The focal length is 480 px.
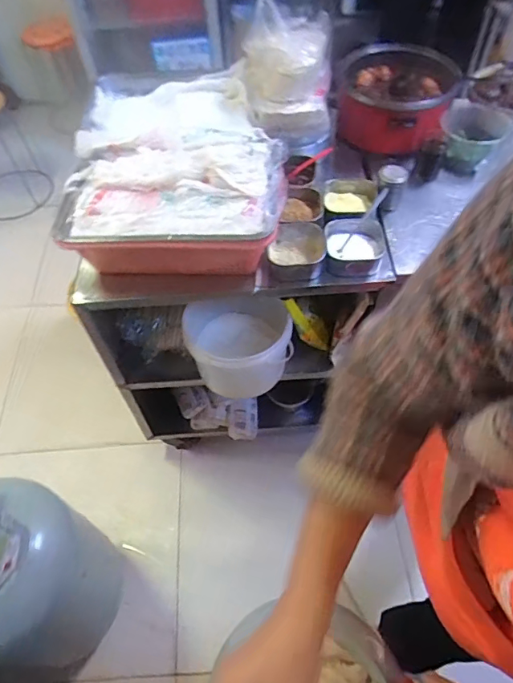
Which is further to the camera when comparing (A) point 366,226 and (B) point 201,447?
(B) point 201,447

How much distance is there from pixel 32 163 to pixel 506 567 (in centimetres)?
238.7

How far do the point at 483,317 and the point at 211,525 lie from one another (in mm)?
1268

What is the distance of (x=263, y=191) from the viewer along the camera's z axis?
0.827 metres

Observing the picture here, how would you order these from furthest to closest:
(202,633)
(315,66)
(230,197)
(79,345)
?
(79,345) → (202,633) → (315,66) → (230,197)

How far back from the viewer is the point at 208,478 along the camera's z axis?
143.0 centimetres

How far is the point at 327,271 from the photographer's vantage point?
857mm

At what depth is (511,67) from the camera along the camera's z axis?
1083 millimetres

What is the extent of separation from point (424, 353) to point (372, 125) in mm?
803

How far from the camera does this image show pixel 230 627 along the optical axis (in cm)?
122.3

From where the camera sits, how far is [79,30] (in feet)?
6.851

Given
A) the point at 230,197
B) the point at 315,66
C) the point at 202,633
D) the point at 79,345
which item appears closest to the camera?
the point at 230,197

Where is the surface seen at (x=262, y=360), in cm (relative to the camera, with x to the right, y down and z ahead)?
(1.2, 3.9, 100.5)

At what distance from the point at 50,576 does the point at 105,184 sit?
2.545 feet

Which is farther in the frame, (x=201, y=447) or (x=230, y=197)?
(x=201, y=447)

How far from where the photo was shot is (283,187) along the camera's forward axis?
32.92 inches

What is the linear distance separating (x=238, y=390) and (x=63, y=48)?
7.012ft

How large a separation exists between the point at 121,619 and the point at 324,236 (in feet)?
3.452

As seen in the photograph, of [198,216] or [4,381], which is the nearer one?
[198,216]

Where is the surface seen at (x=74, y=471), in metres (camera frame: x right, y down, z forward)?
(-0.540, 0.387, 1.431)

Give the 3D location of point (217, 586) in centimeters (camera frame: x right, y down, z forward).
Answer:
(-10.4, 64.9, 128.4)

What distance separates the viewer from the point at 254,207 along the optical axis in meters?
0.796

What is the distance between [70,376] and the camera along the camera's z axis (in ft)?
4.850
